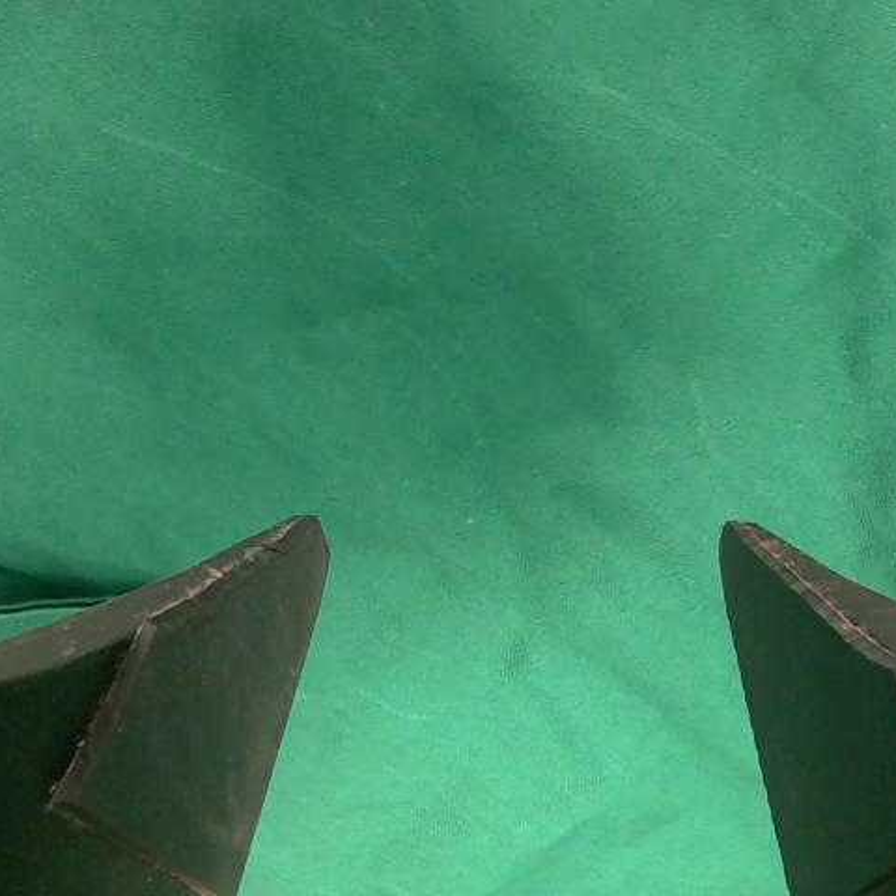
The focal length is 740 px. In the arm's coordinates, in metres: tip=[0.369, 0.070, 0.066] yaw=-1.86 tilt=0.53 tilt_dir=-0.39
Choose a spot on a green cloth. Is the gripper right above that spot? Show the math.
Green cloth: at (529, 290)
Going straight down, the gripper lands at: (516, 451)
Offset right in the image ≈ 0.004 m
Offset up in the image ≈ 0.043 m
Image right, in the arm's axes = (cos(yaw), sin(yaw)) = (cos(-1.86), sin(-1.86)) = (-0.285, -0.958)
Image up, in the arm's axes = (-sin(yaw), cos(yaw)) = (0.958, -0.285)
Move = offset right × image right + offset up × image up = 0.004 × (-0.285, -0.958) + 0.043 × (0.958, -0.285) = (0.040, -0.016) m
Target = tip + move = (0.369, 0.070) + (0.040, -0.016) = (0.409, 0.054) m
Distance to move = √(0.040² + (-0.016)²) = 0.043 m
Lined up (within 0.02 m)? 0.043 ≥ 0.02, so no
